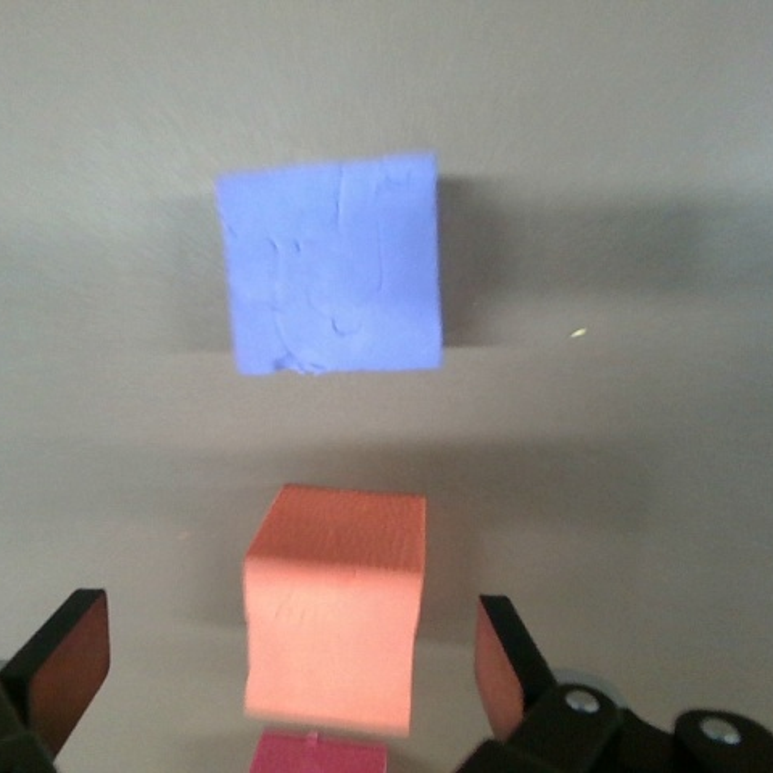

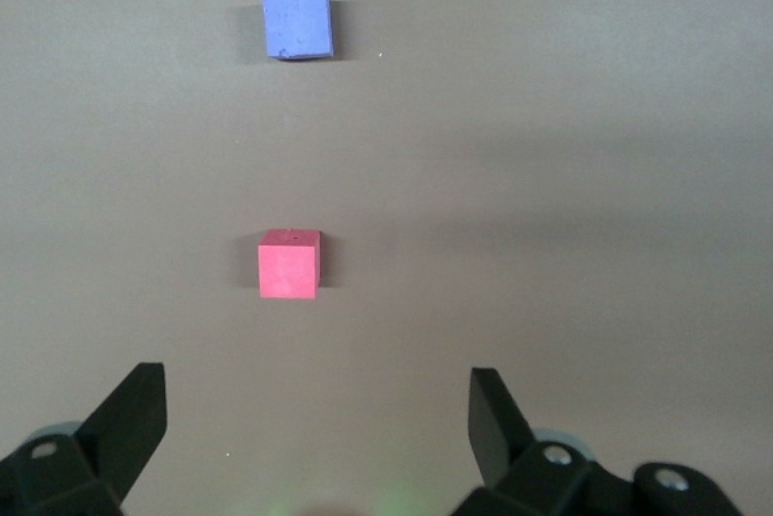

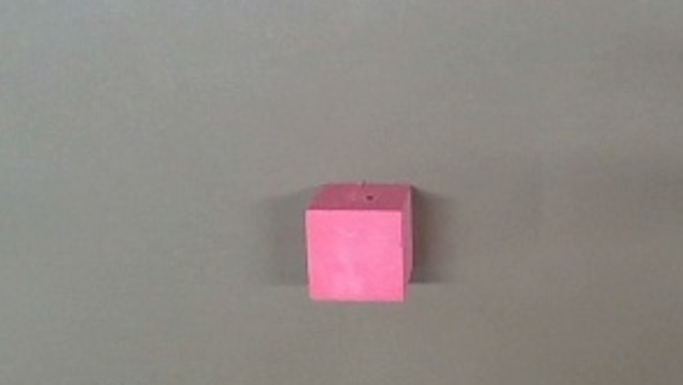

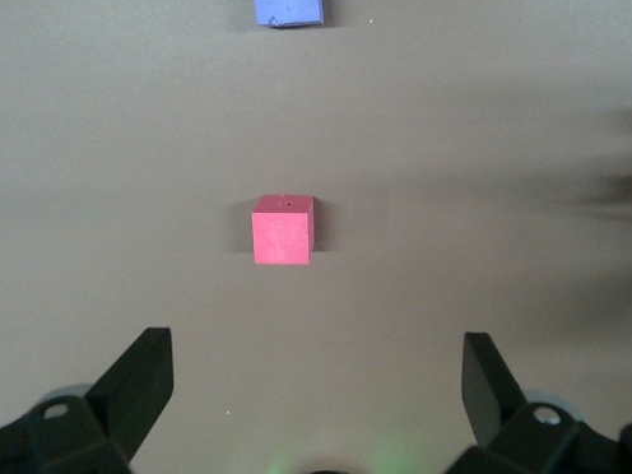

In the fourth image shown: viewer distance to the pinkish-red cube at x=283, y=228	0.526 m
